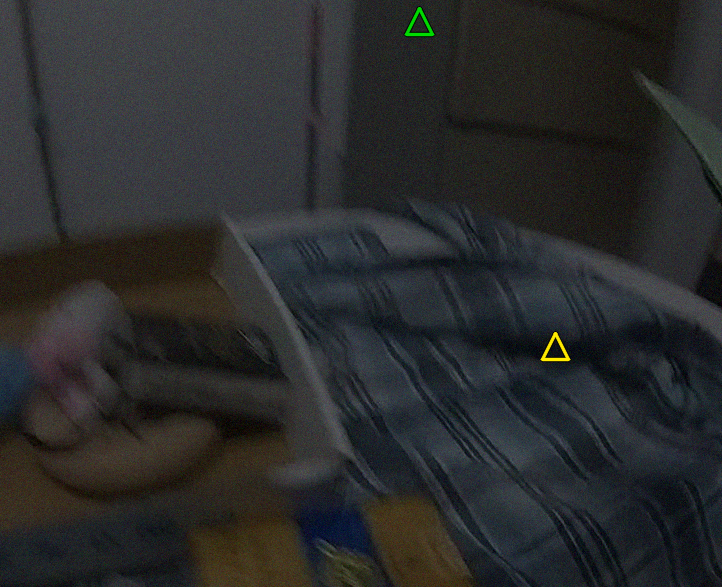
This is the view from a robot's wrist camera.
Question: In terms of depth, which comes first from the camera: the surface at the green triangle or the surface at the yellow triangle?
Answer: the surface at the yellow triangle

